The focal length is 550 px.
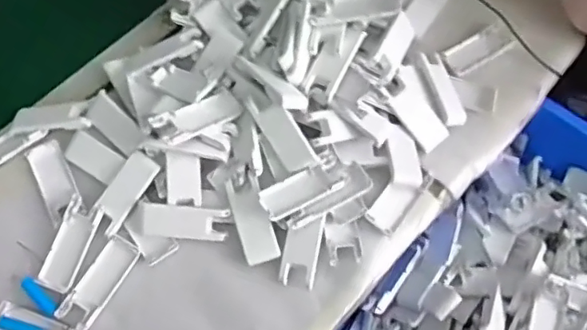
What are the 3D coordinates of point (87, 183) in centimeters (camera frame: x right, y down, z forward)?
(-23.7, 2.1, 62.8)

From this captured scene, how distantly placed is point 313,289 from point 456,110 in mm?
280

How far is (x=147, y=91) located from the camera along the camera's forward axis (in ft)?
2.125

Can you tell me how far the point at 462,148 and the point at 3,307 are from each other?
551 millimetres

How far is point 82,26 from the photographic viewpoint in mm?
841

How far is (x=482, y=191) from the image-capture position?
2.525ft

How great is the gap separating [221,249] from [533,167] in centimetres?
46.9

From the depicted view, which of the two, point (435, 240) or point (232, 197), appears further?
point (435, 240)

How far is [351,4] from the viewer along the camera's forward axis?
0.647 meters

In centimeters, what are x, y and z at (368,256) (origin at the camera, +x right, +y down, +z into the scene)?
(8.3, 10.2, 61.6)

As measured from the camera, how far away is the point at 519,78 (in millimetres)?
699

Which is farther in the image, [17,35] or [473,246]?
[17,35]

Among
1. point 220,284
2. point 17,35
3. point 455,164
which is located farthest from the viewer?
point 17,35

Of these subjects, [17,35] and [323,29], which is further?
[17,35]

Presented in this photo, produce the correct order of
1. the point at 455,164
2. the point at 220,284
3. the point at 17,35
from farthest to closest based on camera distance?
the point at 17,35 > the point at 455,164 > the point at 220,284

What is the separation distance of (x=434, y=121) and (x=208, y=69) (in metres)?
0.279

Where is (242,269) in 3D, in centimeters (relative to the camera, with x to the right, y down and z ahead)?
(-5.7, 11.6, 61.0)

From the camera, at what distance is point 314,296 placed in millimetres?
602

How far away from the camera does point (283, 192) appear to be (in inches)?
23.90

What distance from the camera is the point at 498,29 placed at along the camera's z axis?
0.729 metres

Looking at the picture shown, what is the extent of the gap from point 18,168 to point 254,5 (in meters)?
0.341

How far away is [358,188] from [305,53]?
6.63 inches

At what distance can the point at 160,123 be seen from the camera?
1.971 ft
